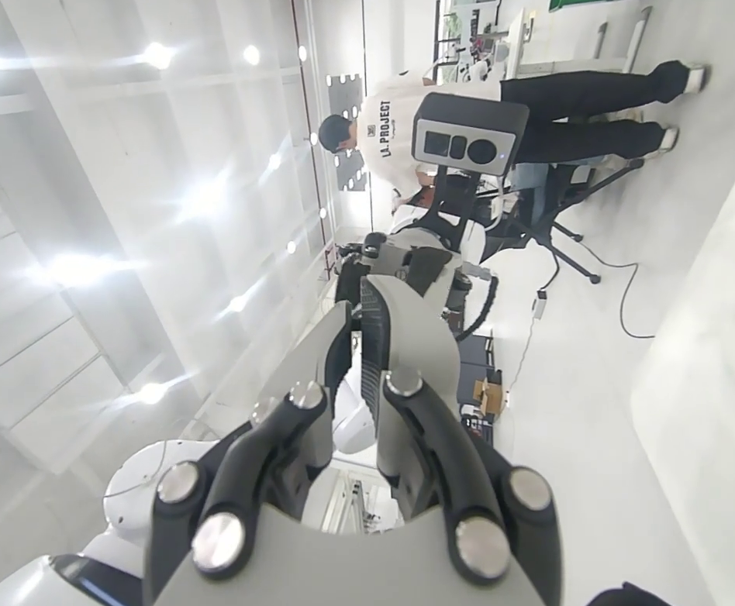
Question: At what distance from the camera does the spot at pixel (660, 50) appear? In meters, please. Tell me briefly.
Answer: From the viewpoint of this photo, the spot at pixel (660, 50) is 1.710 meters away.

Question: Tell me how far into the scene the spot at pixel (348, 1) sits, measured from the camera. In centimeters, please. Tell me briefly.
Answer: The spot at pixel (348, 1) has a depth from the camera of 543.6 centimeters.

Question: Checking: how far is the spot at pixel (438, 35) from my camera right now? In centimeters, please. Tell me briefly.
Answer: The spot at pixel (438, 35) lies at roughly 538.4 centimeters from the camera.

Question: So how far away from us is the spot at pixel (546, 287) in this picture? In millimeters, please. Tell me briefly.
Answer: The spot at pixel (546, 287) sits 3052 millimeters from the camera.

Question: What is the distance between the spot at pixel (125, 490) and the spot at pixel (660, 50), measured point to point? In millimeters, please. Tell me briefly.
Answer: The spot at pixel (125, 490) and the spot at pixel (660, 50) are 2579 millimeters apart.

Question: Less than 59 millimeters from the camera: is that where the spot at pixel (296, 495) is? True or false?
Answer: false

